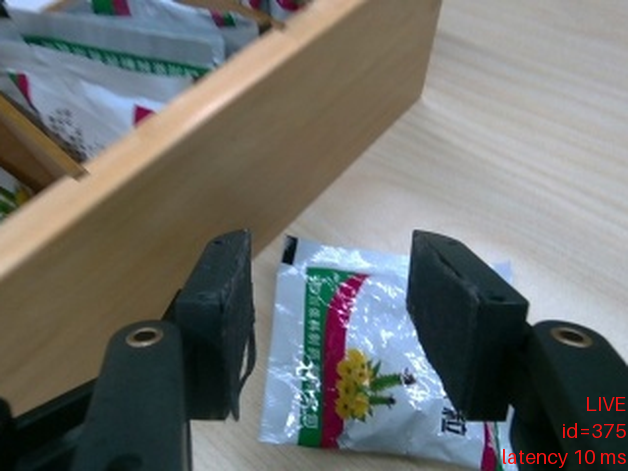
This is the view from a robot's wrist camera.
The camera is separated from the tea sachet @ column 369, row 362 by 14.2 cm.
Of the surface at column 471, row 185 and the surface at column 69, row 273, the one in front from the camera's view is the surface at column 69, row 273.
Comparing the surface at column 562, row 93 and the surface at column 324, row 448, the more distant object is the surface at column 562, row 93.
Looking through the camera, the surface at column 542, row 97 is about 20.9 cm away.
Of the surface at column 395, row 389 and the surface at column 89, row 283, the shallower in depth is the surface at column 89, row 283.
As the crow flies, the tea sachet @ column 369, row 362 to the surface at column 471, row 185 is 8.9 cm.
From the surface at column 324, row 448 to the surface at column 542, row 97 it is 18.7 cm.
